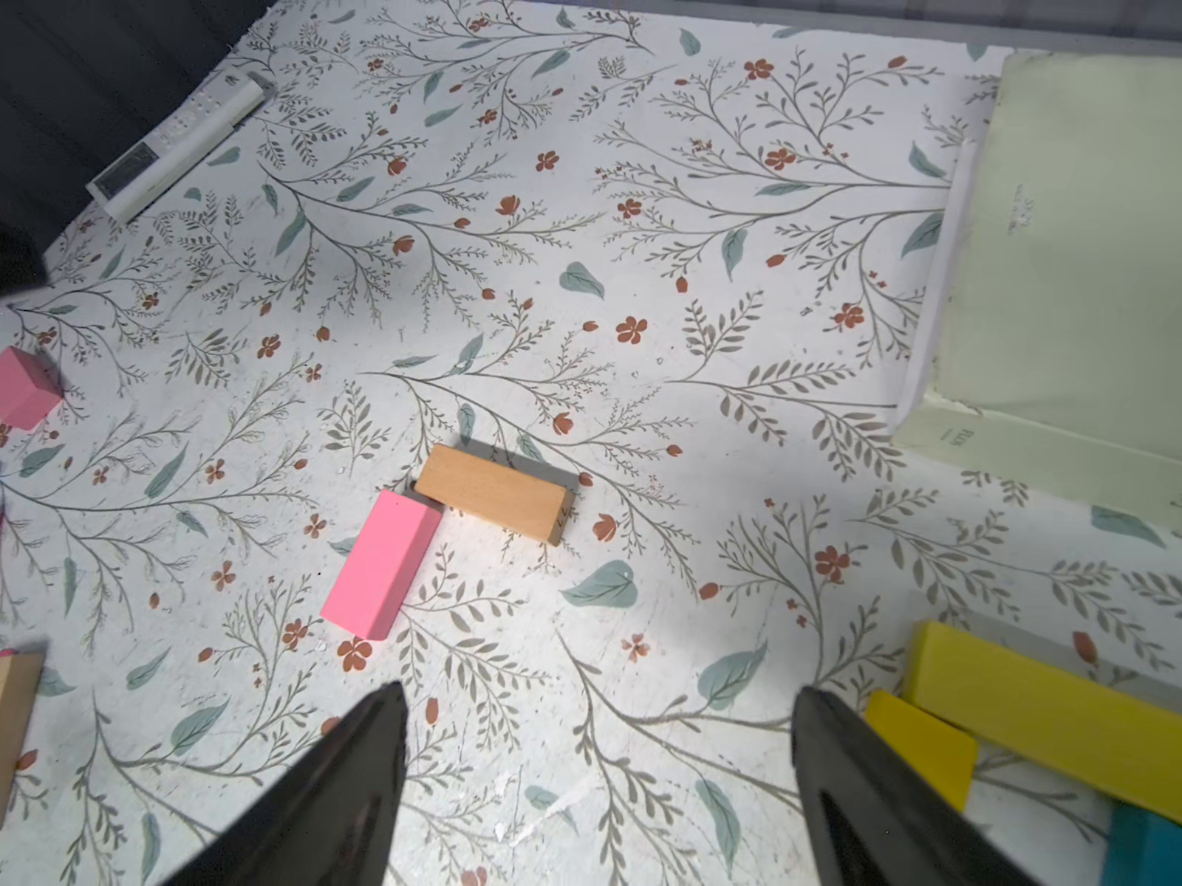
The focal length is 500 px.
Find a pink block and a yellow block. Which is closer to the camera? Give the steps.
Pink block: pixel (381, 565), depth ≈ 23.1 cm
Yellow block: pixel (1078, 737), depth ≈ 15.8 cm
Depths: 15.8 < 23.1
Closer: yellow block
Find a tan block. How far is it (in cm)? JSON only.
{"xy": [496, 492], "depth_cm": 23.4}
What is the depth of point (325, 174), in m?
0.378
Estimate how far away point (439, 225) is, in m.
0.331
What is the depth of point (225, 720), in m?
0.234
